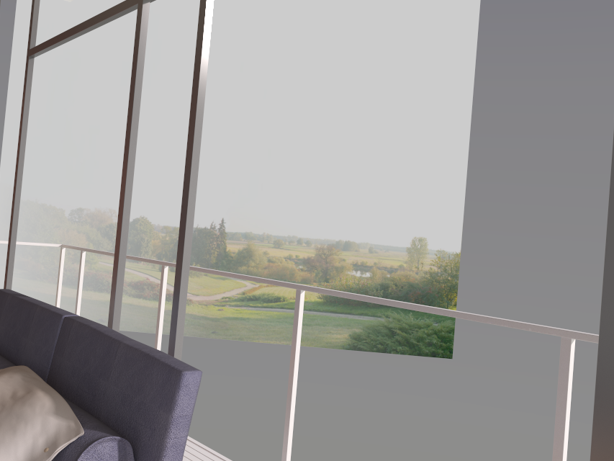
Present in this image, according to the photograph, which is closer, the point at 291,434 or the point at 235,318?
the point at 291,434

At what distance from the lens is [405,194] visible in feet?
72.4

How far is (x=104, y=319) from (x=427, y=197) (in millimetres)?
11820

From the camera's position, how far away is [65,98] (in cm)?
2160

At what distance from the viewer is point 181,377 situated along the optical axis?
1.67 metres

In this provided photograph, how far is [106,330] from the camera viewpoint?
6.83 feet

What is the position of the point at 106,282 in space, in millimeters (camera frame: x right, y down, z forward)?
(-6857, 1782, 21602)

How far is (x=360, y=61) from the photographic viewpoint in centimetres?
2207

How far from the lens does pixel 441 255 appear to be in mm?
22117

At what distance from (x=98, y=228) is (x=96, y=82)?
16.5 feet

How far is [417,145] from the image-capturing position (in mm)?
22113

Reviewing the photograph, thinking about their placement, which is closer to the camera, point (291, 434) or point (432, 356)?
point (291, 434)

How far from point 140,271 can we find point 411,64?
11.7m

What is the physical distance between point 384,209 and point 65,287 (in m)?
11.3

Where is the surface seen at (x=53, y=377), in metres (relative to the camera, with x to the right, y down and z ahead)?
(-0.89, 0.51, 2.21)

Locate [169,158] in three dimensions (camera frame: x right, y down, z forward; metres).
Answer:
(-4.72, -2.46, 21.75)

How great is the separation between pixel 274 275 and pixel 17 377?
19.9m

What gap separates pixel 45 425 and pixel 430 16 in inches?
887

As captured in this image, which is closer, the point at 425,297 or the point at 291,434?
the point at 291,434

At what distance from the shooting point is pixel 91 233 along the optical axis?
21.6 m

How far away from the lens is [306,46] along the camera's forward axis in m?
22.0
